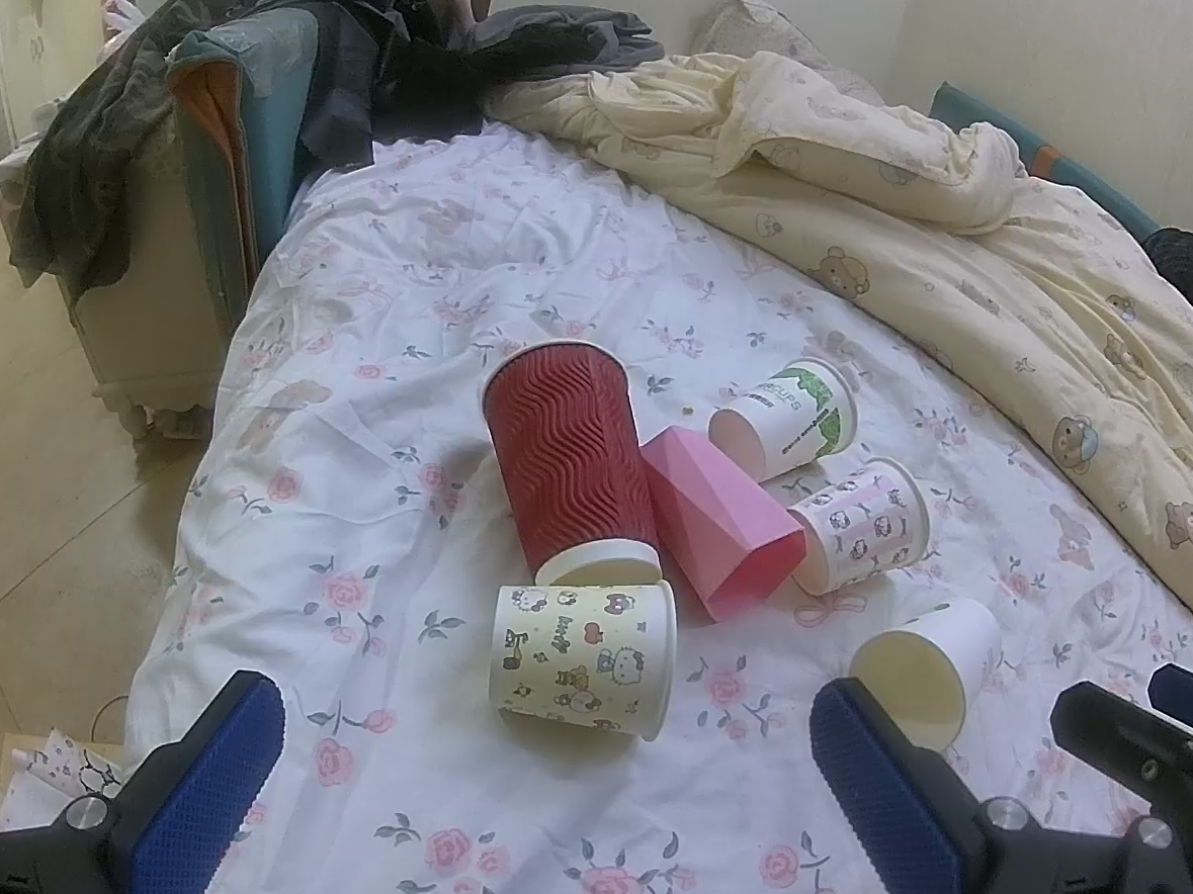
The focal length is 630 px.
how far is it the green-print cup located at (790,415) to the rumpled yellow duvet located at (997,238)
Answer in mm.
607 millimeters
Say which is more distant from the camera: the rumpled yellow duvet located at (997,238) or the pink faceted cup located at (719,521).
the rumpled yellow duvet
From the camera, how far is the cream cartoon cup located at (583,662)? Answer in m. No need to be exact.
0.23 meters
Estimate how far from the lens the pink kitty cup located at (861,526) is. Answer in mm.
304 millimeters
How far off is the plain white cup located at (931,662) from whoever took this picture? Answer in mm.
242 millimeters
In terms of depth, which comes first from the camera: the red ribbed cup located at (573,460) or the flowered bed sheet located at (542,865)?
the flowered bed sheet
